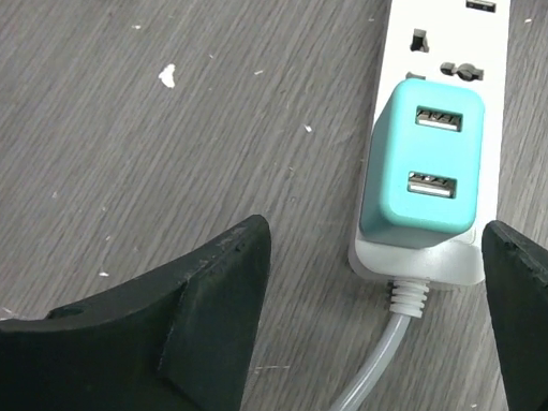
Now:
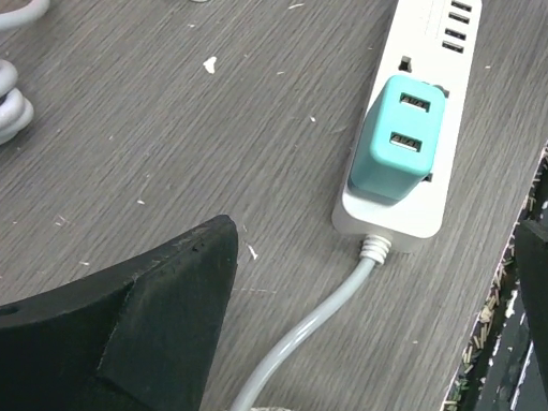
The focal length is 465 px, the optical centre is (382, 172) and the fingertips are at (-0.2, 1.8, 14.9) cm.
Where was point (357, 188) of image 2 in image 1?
[373, 238]
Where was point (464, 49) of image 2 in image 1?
[497, 6]
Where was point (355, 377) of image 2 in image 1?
out of view
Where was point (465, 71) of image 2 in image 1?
[502, 38]
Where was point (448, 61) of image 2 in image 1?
[477, 26]
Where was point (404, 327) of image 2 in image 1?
[458, 389]
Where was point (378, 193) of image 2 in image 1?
[401, 244]
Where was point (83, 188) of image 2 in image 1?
[28, 267]
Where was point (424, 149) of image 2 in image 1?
[460, 191]
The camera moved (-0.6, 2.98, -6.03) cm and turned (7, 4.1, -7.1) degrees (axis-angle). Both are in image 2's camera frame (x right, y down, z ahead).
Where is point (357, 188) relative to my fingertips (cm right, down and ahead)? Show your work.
In image 1: (373, 238)
Lens distortion: small
Corrected for the turn = (373, 238) rotated by (-7, -4.1, 7.1) degrees = (327, 294)
Shift in y = 294 - 188 = 106 px
Pixels from centre = 294 - 172 = 122 px
Depth = (focal length × move down - pixels from centre × move ahead) / shift = (465 × 2.98 - 122 × (-6.03)) / 106 = (1385.7 - (-735.66)) / 106 = 2121.36 / 106 = 20.0 cm
Right of the camera = (x - centre x) × depth / focal length = (357 - 382) × 20.0 / 465 = -1.1 cm
Down from the camera = (y - centre y) × depth / focal length = (188 - 172) × 20.0 / 465 = 0.7 cm
Offset = (right, down, depth) - fingertips = (-1.1, 0.7, 20.0) - (-0.2, 1.8, 14.9) = (-0.9, -1.1, 5.1) cm
Is that point where the fingertips would close? no
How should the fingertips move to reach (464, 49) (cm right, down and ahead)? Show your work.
In image 1: (497, 6)
Lens distortion: small
Corrected for the turn = (497, 6) rotated by (-7, -4.1, 7.1) degrees = (474, 82)
Shift in y = 82 - 49 = 33 px
Pixels from centre = 82 - 172 = -90 px
Depth = (focal length × move down - pixels from centre × move ahead) / shift = (465 × 2.98 - (-90) × (-6.03)) / 33 = (1385.7 - 542.7) / 33 = 843 / 33 = 25.5 cm
Right of the camera = (x - centre x) × depth / focal length = (464 - 382) × 25.5 / 465 = 4.5 cm
Down from the camera = (y - centre y) × depth / focal length = (49 - 172) × 25.5 / 465 = -6.7 cm
Offset = (right, down, depth) - fingertips = (4.5, -6.7, 25.5) - (-0.2, 1.8, 14.9) = (4.7, -8.5, 10.6) cm
Is that point where the fingertips would close? no
